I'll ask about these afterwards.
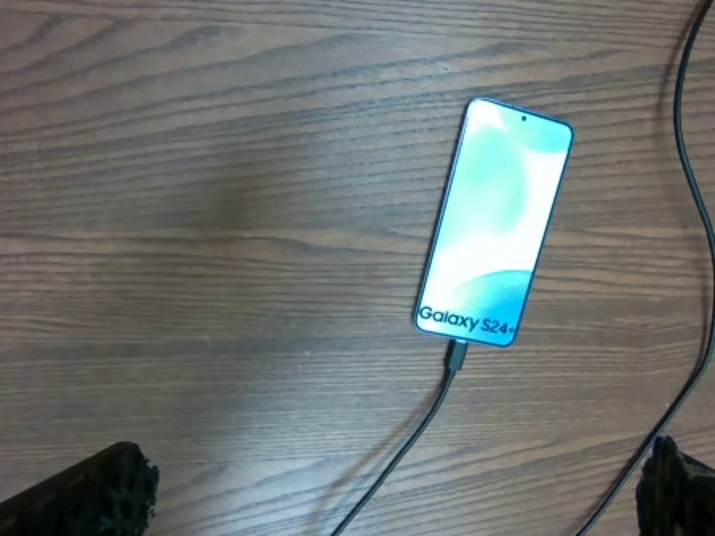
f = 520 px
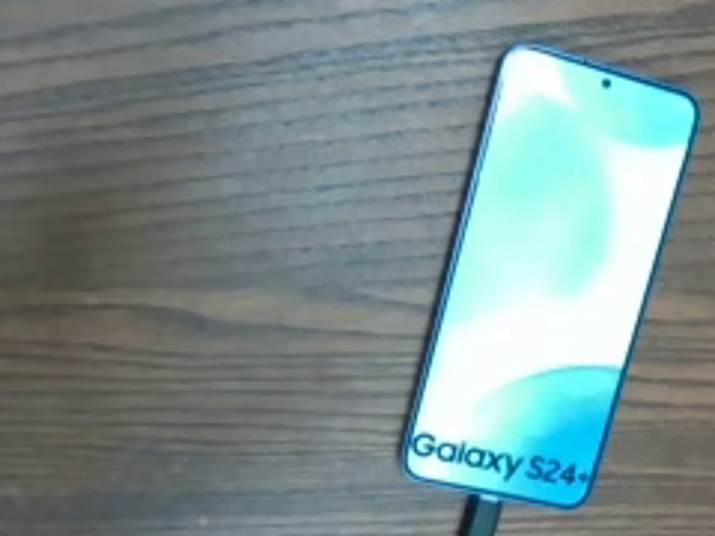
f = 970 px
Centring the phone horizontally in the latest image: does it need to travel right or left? Left
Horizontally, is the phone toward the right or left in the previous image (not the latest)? Right
